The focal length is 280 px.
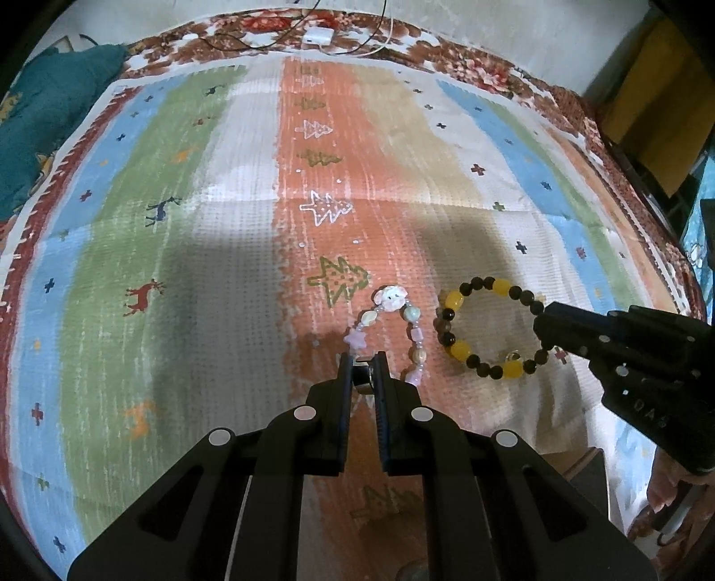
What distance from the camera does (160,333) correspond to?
0.456 ft

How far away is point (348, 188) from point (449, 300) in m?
0.13

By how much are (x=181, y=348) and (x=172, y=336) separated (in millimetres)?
11

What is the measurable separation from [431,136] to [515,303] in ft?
0.79

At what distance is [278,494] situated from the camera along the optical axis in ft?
0.15

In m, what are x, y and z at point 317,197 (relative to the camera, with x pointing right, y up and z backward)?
(-0.037, 0.081, -0.216)

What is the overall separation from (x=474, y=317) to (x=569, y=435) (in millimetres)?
140

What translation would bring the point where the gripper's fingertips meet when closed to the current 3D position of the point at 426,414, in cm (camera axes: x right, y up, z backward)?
(2.0, -0.1, 5.4)

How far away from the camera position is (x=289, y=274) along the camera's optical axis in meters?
0.18

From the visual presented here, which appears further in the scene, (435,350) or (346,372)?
(435,350)

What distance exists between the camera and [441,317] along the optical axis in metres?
0.19

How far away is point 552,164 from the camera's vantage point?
397 millimetres

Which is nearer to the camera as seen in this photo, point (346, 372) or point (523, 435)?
point (346, 372)

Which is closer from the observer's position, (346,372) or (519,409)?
(346,372)

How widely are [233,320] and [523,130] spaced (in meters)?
0.64

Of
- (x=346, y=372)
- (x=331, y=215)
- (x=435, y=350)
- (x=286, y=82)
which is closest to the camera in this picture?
(x=346, y=372)

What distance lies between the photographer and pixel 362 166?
248 mm

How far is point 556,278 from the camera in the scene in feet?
0.79

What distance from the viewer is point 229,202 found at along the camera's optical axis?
7.66 inches

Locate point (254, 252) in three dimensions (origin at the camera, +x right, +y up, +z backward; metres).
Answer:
(-0.075, 0.030, -0.180)

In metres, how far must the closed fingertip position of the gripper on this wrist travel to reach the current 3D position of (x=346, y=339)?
0.04

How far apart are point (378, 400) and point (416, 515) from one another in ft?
0.35

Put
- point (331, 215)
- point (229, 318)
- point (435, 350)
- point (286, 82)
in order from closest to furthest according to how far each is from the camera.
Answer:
point (229, 318)
point (435, 350)
point (331, 215)
point (286, 82)

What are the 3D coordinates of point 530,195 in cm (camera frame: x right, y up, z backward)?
(22.4, 13.3, -30.0)

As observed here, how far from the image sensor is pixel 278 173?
21.9 cm

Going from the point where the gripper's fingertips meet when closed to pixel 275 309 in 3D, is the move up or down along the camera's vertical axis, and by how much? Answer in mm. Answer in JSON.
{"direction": "up", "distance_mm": 26}

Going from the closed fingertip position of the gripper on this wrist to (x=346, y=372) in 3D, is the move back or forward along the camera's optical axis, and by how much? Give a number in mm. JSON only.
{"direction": "back", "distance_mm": 27}
